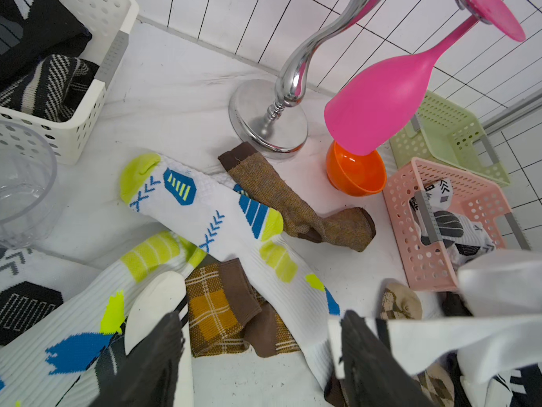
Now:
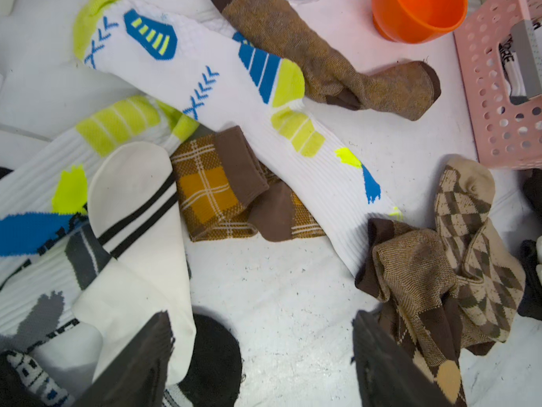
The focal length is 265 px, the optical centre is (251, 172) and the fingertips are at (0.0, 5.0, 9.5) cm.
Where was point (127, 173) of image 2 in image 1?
[155, 297]
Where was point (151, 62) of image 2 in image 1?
[178, 207]
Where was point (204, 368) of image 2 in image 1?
out of view
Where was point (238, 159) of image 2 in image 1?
[237, 285]
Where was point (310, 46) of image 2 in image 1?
[288, 199]
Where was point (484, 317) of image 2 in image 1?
out of view
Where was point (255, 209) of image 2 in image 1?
[250, 328]
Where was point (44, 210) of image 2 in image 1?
[95, 330]
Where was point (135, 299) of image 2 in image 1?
out of view
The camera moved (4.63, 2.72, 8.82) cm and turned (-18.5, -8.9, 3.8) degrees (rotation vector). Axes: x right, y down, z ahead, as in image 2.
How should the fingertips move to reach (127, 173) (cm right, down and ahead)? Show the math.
Same point in image 1: (155, 297)
Lens distortion: small
Without the rotation = (155, 297) rotated by (18.5, 8.9, -3.8) degrees = (211, 204)
Shift in x = 211 - 127 = 84 px
Pixels from centre = 211 - 251 = -40 px
Depth = (focal length * move right - pixels from centre * move ahead) / shift = (265 * 4.63 - (-40) * 8.82) / 84 = (1226.95 - (-352.8)) / 84 = 1579.75 / 84 = 18.8 cm
Right of the camera = (x - centre x) * depth / focal length = (127 - 251) * 18.8 / 265 = -8.8 cm
Down from the camera = (y - centre y) * depth / focal length = (173 - 172) * 18.8 / 265 = 0.1 cm
Offset = (right, down, depth) - fingertips = (-8.8, 0.1, 18.8) - (0.0, 5.0, 9.5) = (-8.8, -4.9, 9.3) cm
Between the fingers? no
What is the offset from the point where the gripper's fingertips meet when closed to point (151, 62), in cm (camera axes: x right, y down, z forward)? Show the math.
Same point in image 1: (178, 207)
Lens distortion: small
Without the rotation = (178, 207) rotated by (18.5, 8.9, -3.8) degrees = (220, 124)
Shift in x = 220 - 151 = 69 px
Pixels from centre = 220 - 251 = -31 px
Depth = (focal length * move right - pixels from centre * move ahead) / shift = (265 * 4.63 - (-31) * 8.82) / 69 = (1226.95 - (-273.42)) / 69 = 1500.37 / 69 = 21.7 cm
Right of the camera ~ -8.2 cm
Down from the camera ~ -8.4 cm
Offset = (right, down, depth) - fingertips = (-8.2, -8.4, 21.7) - (0.0, 5.0, 9.5) = (-8.2, -13.4, 12.2) cm
Between the fingers? no
